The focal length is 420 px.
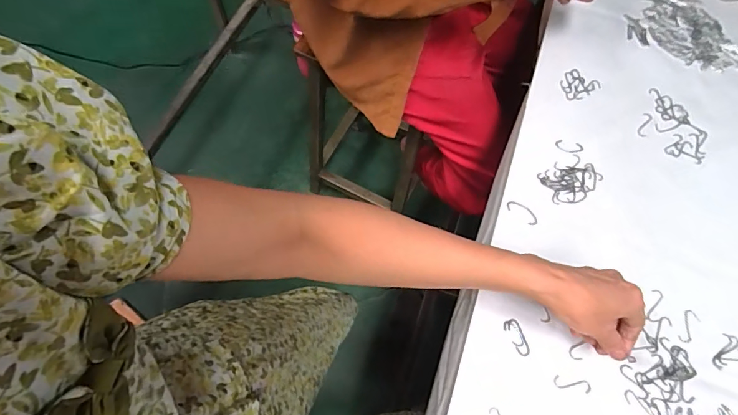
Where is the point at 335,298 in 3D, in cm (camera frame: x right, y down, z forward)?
(-6.2, 16.7, 77.4)

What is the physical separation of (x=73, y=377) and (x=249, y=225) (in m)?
0.127

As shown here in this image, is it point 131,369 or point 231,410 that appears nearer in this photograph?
point 131,369

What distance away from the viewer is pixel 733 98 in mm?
613

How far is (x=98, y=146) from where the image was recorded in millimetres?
210

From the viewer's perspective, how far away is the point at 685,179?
551 millimetres

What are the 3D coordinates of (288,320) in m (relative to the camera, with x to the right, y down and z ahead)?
(-0.116, 0.163, 0.613)

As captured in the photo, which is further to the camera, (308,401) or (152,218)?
(308,401)

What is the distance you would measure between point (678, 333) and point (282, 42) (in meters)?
1.628

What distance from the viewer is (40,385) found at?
218 millimetres

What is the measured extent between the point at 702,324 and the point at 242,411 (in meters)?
0.504

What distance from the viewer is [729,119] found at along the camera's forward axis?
0.592m

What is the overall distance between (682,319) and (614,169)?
0.636 feet

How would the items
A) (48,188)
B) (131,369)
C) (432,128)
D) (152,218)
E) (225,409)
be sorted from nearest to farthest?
(48,188) < (152,218) < (131,369) < (225,409) < (432,128)

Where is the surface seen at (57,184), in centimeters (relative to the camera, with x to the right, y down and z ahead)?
(-13.4, -1.0, 18.3)

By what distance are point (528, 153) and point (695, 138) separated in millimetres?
239

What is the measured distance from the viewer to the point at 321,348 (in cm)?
65.1

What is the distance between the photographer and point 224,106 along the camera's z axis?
5.432 feet

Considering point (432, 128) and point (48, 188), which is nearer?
point (48, 188)

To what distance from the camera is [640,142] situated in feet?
1.884

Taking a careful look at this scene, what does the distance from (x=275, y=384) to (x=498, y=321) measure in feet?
0.898

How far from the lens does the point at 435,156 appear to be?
1.027m

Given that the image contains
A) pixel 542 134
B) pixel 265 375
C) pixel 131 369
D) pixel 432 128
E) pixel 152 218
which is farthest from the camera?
pixel 432 128
